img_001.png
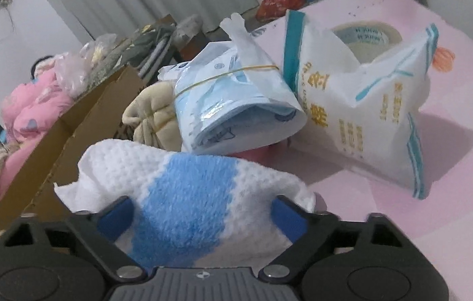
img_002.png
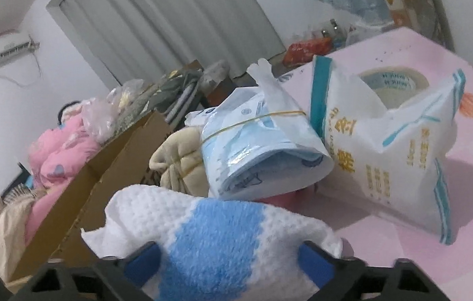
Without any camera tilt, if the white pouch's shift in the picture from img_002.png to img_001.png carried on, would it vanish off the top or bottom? top
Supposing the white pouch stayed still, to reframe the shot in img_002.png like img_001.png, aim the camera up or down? down
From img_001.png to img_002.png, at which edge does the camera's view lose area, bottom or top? bottom
